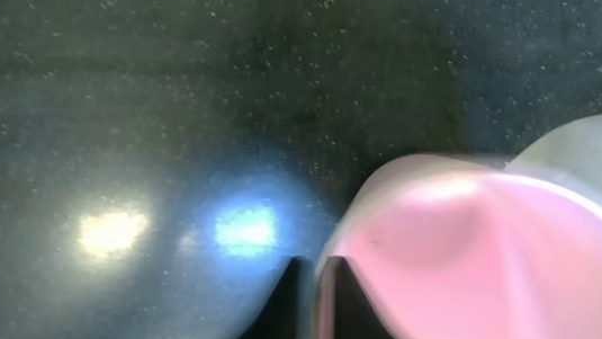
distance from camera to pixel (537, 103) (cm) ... 17.8
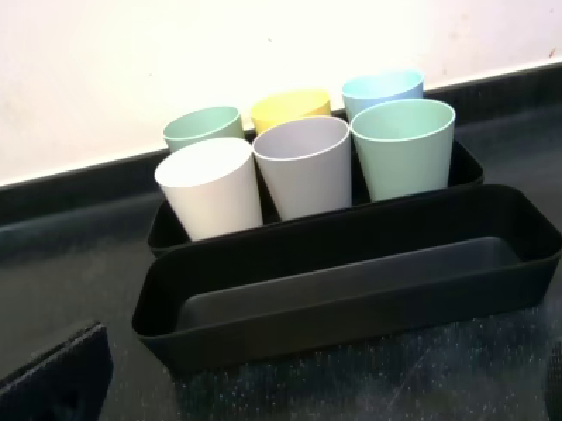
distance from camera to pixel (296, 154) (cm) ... 41.3
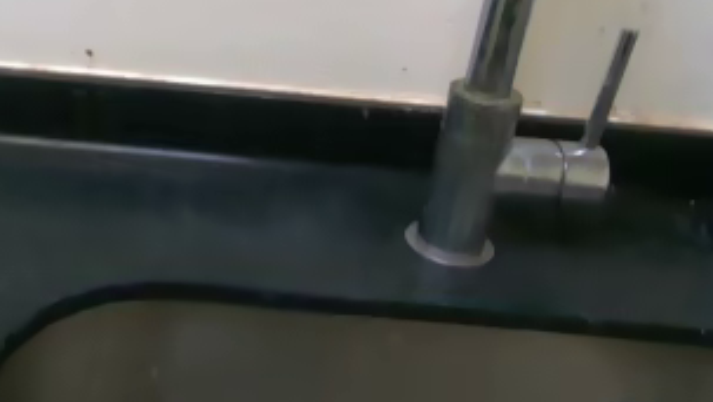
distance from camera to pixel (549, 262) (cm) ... 42.2
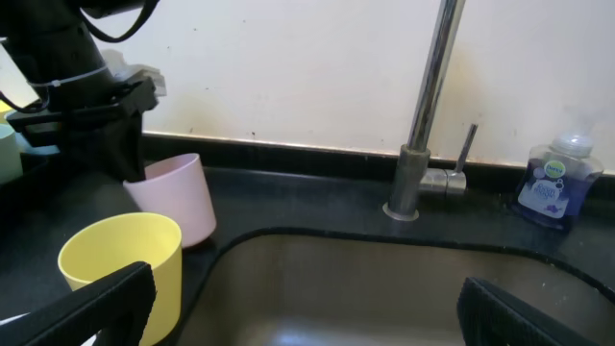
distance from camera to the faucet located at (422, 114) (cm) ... 34.7
